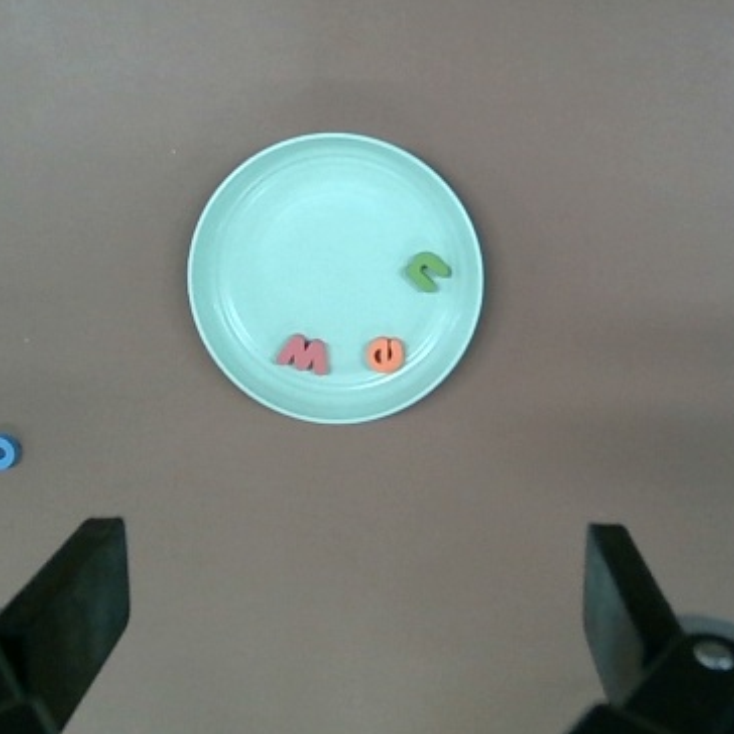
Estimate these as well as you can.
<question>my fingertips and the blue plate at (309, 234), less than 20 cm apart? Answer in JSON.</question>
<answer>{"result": false}</answer>
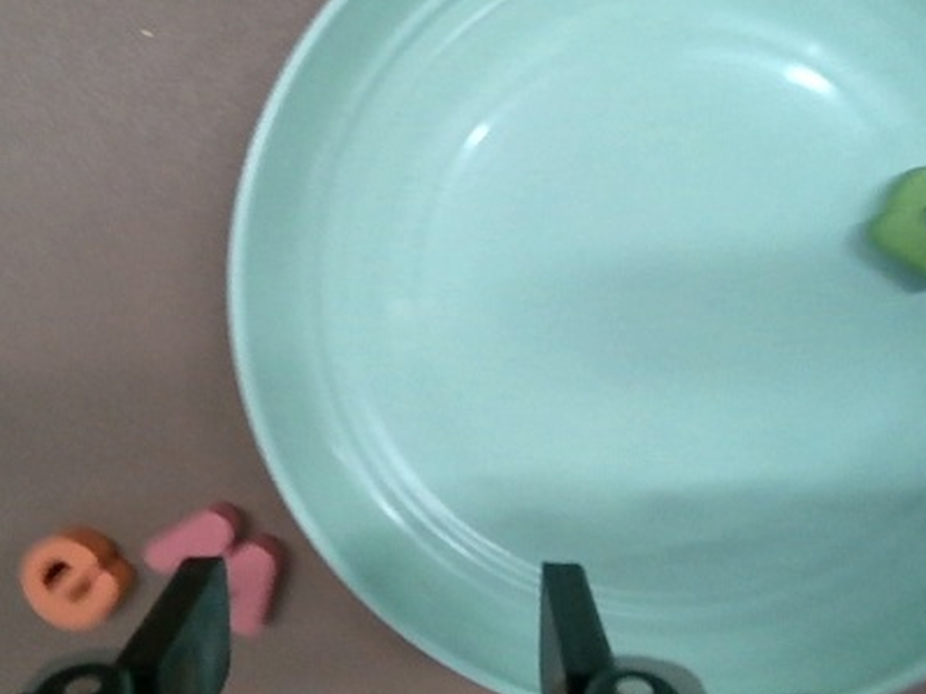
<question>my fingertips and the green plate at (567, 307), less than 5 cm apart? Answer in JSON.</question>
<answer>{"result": false}</answer>
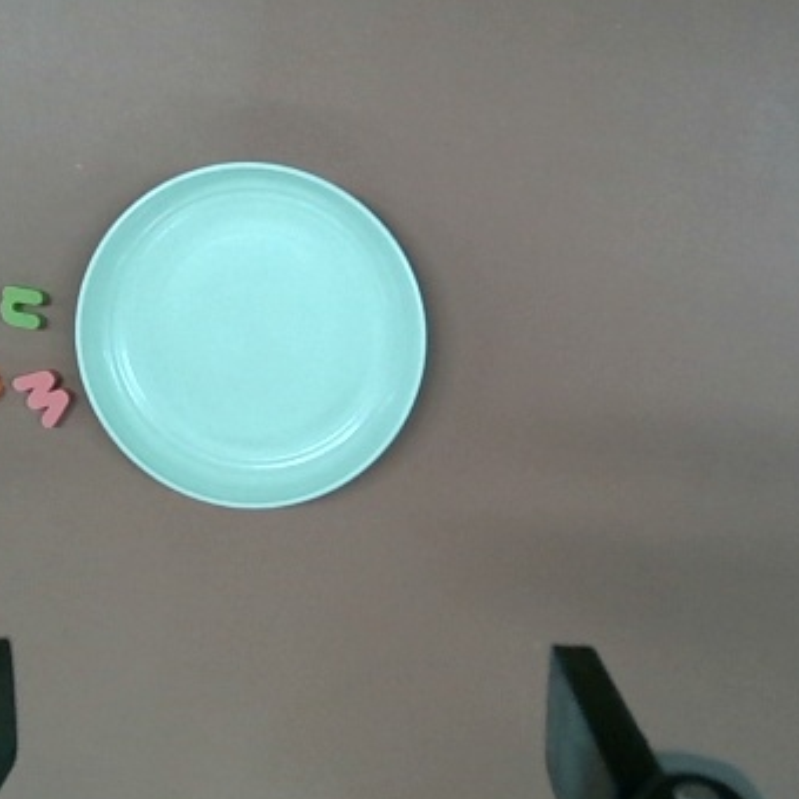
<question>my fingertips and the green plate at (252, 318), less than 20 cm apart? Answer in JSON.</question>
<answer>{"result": false}</answer>
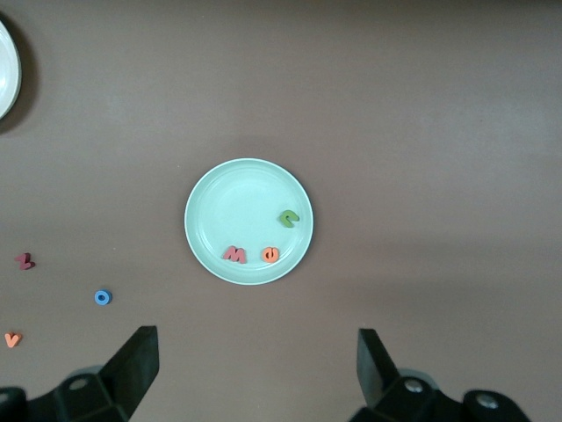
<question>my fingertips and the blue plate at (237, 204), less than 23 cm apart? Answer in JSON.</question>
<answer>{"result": false}</answer>
